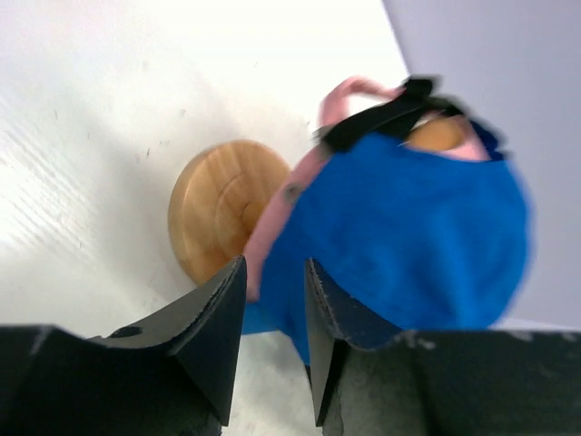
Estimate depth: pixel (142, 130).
29.0 centimetres.

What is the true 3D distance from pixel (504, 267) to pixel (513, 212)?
2.8 centimetres.

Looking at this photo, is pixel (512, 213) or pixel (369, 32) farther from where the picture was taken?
Pixel (369, 32).

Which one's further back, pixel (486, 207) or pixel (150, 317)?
Pixel (486, 207).

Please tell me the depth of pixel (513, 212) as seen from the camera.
17.9 centimetres.

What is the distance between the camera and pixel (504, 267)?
18.1 centimetres.

